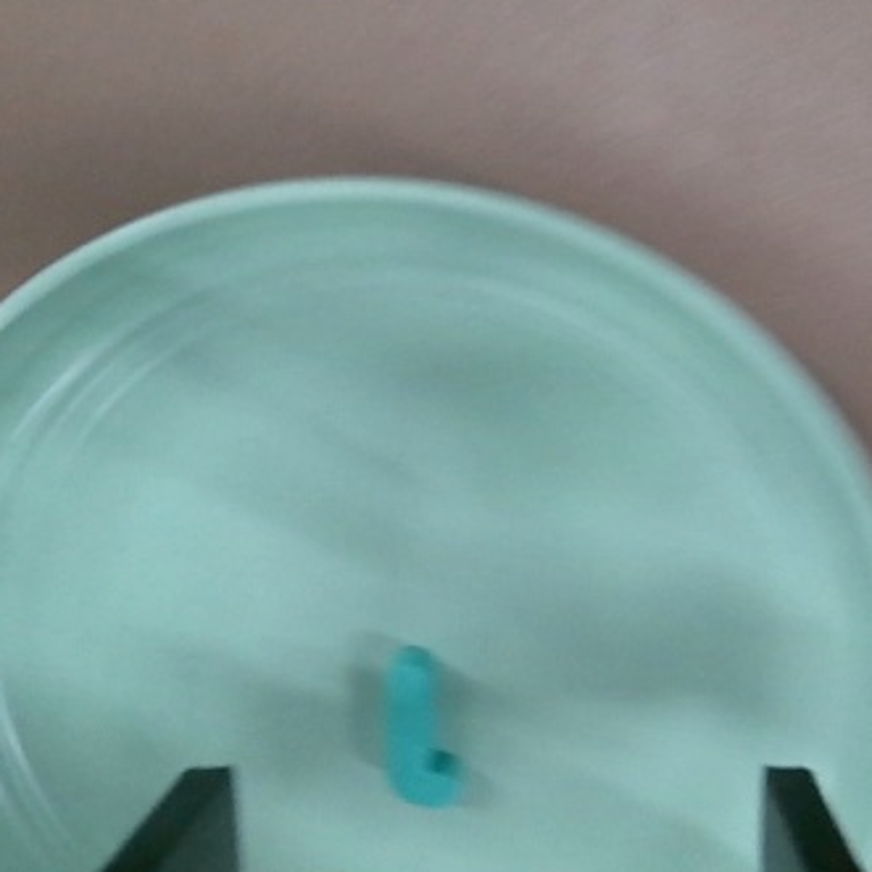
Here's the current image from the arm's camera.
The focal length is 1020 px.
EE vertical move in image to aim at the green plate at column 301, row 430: up
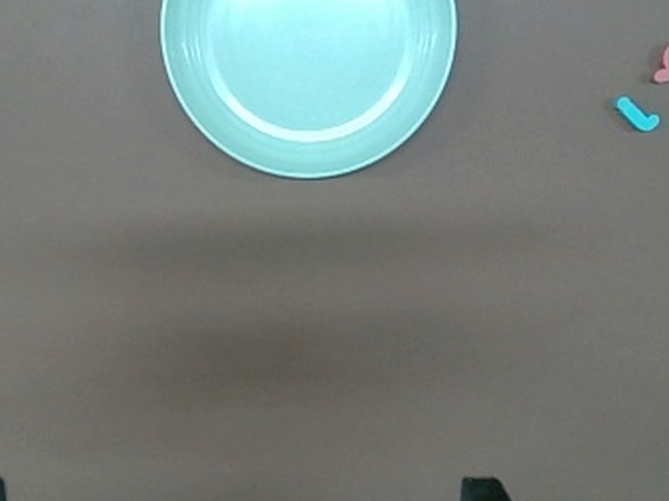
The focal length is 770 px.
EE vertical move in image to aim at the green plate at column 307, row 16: up
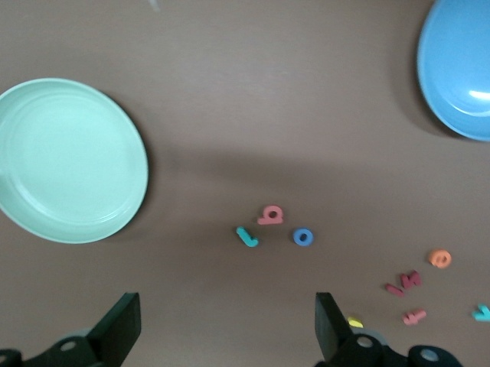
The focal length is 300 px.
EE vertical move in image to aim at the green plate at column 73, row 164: up
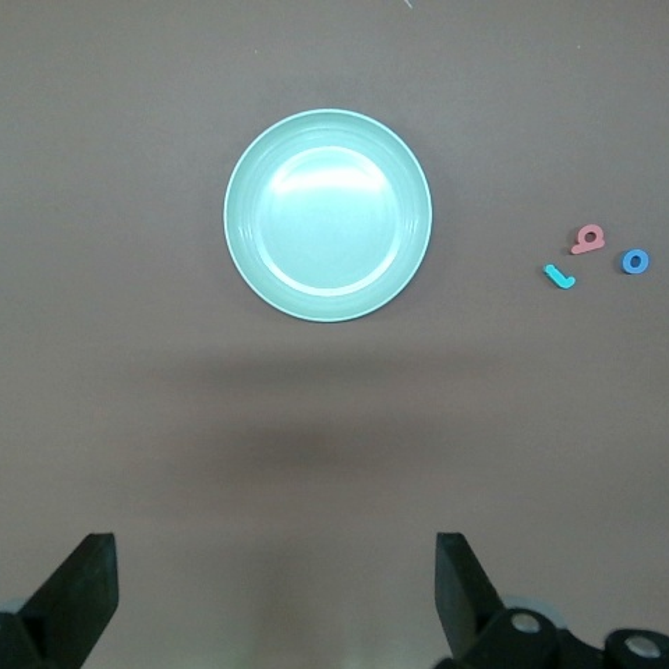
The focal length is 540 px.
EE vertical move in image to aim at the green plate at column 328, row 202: up
